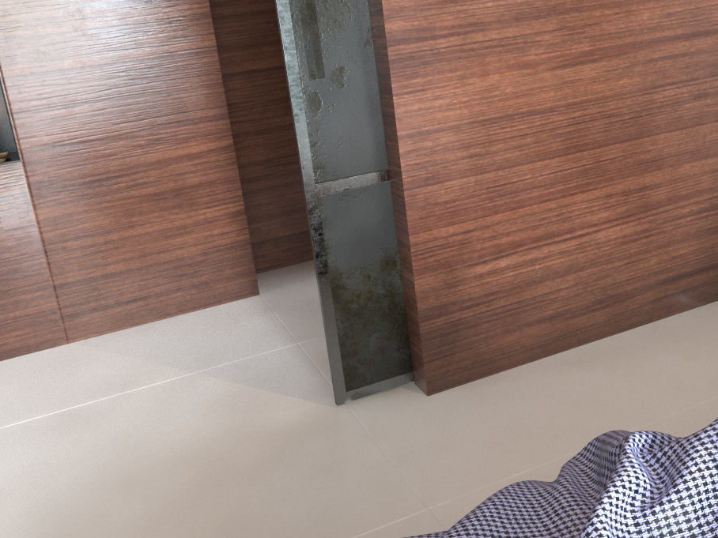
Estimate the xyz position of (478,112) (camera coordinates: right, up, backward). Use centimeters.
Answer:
(35, 46, -203)

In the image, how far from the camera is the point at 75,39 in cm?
266

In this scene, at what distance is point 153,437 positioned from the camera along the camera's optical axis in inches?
87.0

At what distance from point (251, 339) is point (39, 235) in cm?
97

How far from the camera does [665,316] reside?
2528 mm

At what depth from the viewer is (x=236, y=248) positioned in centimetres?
315

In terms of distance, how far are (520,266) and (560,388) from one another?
1.26 ft

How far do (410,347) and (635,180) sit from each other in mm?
929

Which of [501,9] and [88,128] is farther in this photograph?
[88,128]

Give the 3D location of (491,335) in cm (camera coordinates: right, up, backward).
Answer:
(42, -21, -226)

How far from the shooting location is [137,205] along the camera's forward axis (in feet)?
9.62

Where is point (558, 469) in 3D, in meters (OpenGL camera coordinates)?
(0.50, -0.50, -1.83)

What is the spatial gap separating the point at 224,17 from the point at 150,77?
0.55 meters

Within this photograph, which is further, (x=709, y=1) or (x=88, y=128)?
(x=88, y=128)

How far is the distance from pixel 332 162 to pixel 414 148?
241 millimetres

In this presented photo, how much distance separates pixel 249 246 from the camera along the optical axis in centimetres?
317

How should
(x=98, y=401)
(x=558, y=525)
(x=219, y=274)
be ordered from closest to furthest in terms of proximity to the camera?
(x=558, y=525), (x=98, y=401), (x=219, y=274)

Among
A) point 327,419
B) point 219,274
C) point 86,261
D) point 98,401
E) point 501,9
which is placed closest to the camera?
point 501,9

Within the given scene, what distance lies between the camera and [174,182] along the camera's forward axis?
296 centimetres

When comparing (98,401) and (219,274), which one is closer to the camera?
(98,401)

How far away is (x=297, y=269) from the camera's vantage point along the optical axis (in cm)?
353

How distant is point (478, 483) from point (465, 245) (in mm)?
685

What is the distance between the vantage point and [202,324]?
3.01m
